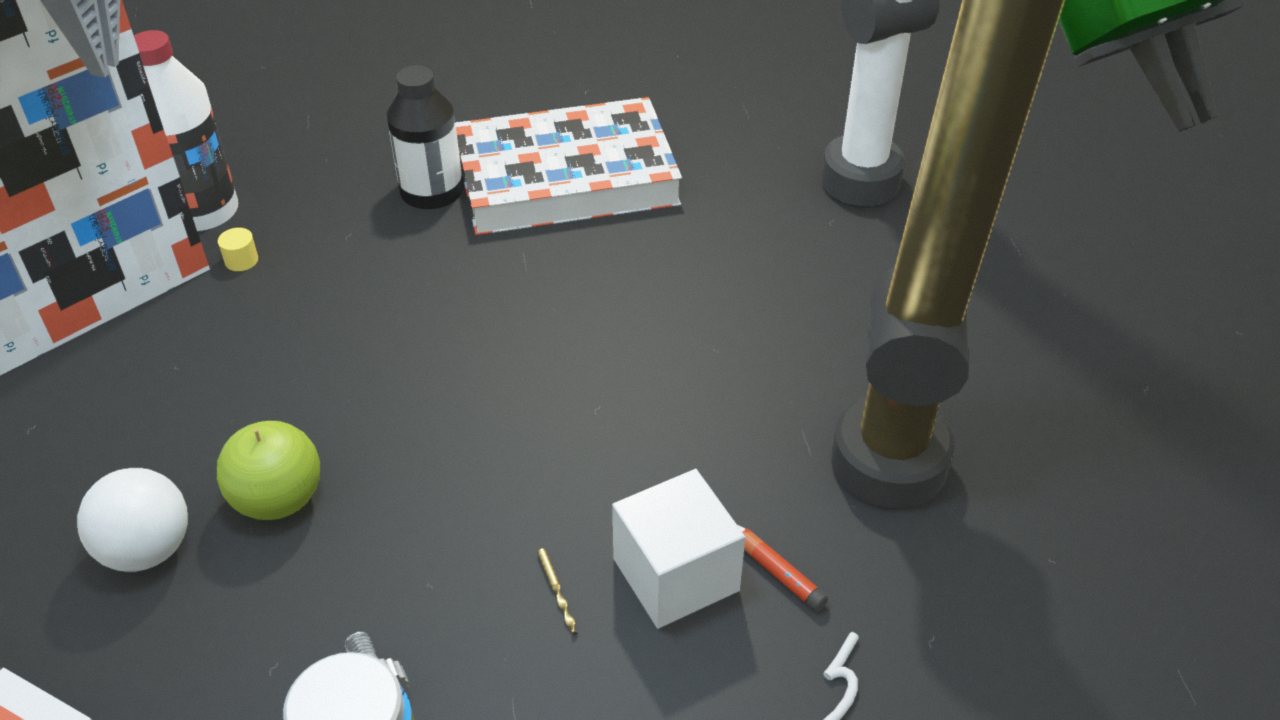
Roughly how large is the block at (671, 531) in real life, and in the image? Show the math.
Actual span: about 8.3 cm
Opposite edges: (651, 488), (706, 605)
Apparent span = sqrt((706 - 651)^2 + (605 - 488)^2) = 129 px
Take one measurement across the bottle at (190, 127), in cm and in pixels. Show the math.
Actual span: about 16.9 cm
Opposite edges: (159, 31), (221, 222)
Apparent span = sqrt((221 - 159)^2 + (222 - 31)^2) = 201 px
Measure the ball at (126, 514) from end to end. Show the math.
Actual span: about 6.5 cm
Opposite edges: (95, 483), (168, 556)
Apparent span = sqrt((168 - 95)^2 + (556 - 483)^2) = 103 px
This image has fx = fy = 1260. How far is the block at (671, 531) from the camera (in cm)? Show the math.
Distance from the camera = focal length * actual span / apparent span = 1260 * 8.3 / 129 = 81.1 cm
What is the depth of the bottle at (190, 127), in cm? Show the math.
Distance from the camera = focal length * actual span / apparent span = 1260 * 16.9 / 201 = 105.9 cm
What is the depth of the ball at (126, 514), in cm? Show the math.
Distance from the camera = focal length * actual span / apparent span = 1260 * 6.5 / 103 = 79.5 cm
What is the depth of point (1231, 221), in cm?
108.5
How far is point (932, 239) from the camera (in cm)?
71.9
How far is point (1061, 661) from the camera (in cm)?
78.7
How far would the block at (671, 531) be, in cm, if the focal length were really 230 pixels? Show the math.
Distance from the camera = focal length * actual span / apparent span = 230 * 8.3 / 129 = 14.8 cm
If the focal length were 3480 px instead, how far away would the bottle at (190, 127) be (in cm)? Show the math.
Distance from the camera = focal length * actual span / apparent span = 3480 * 16.9 / 201 = 292.6 cm
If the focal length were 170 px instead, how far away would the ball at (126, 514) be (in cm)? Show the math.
Distance from the camera = focal length * actual span / apparent span = 170 * 6.5 / 103 = 10.7 cm
